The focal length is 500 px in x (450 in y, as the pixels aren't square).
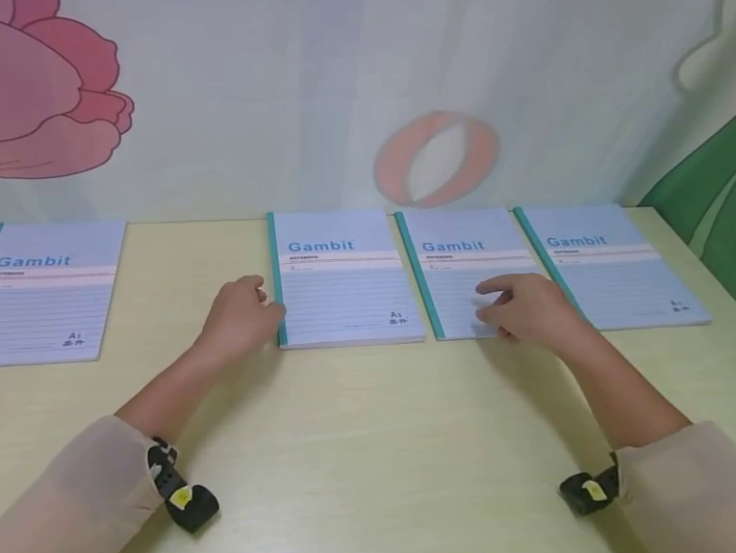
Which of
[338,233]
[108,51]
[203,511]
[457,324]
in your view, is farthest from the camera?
[338,233]

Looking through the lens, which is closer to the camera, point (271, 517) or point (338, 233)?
point (271, 517)

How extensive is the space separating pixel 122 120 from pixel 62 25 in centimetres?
9.9

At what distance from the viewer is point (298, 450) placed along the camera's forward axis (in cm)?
40.3

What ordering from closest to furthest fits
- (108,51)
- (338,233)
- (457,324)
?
1. (108,51)
2. (457,324)
3. (338,233)

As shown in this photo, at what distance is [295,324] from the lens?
479 mm

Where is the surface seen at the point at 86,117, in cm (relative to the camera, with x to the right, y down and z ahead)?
(-26.6, -16.8, 44.8)

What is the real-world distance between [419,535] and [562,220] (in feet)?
1.530

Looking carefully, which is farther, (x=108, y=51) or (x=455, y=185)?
(x=455, y=185)

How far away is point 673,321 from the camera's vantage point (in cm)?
56.1

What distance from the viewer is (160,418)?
1.041 ft

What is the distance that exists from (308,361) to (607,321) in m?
0.314

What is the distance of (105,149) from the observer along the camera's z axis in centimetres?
47.7

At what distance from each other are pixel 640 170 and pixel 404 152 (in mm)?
308

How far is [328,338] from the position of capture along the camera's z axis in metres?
0.479

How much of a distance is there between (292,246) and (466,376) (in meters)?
0.241

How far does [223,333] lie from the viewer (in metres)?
0.363

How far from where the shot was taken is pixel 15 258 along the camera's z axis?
0.505 meters

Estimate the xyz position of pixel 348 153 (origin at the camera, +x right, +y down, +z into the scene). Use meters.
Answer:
(-0.024, -0.161, 0.590)

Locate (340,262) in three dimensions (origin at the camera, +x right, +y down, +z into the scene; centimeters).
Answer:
(-3.1, -1.8, 55.2)

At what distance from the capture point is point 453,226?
24.77 inches

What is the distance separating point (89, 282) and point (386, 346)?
316 millimetres

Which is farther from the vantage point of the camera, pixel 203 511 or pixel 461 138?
pixel 461 138
